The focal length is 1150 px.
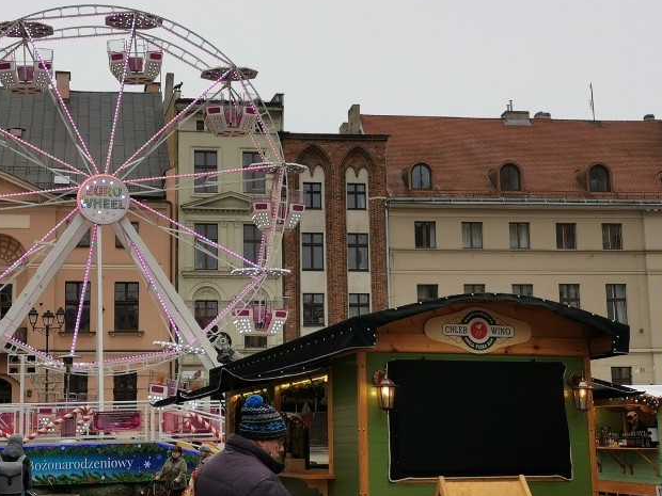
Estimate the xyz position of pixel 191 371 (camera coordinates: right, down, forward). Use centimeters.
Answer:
(-563, 500, 4622)

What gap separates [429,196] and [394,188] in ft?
5.20

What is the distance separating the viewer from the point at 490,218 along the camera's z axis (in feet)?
163

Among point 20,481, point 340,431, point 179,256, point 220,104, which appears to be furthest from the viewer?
point 179,256

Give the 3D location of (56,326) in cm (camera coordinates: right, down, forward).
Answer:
(-1091, 313, 4522)

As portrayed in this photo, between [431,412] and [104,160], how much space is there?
41.1 metres

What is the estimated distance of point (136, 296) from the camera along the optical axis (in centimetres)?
4743

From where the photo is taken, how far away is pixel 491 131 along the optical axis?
54.6 meters

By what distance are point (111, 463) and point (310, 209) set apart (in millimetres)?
21102

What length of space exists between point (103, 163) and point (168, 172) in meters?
4.37

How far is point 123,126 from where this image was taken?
52.4m

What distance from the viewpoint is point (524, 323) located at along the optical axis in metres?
11.7

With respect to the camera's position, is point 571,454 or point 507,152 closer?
point 571,454

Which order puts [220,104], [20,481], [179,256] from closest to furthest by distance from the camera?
[20,481]
[220,104]
[179,256]

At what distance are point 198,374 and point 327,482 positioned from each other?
30.2 m

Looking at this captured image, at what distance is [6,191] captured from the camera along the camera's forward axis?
4591 centimetres

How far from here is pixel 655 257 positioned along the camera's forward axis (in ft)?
166

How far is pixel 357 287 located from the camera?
159 feet

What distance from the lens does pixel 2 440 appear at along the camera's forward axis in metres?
29.0

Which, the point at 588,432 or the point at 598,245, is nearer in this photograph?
the point at 588,432

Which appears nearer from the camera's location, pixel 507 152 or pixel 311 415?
pixel 311 415

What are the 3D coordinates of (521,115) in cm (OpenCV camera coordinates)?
(924, -643, 5626)

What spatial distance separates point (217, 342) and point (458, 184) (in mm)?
18461
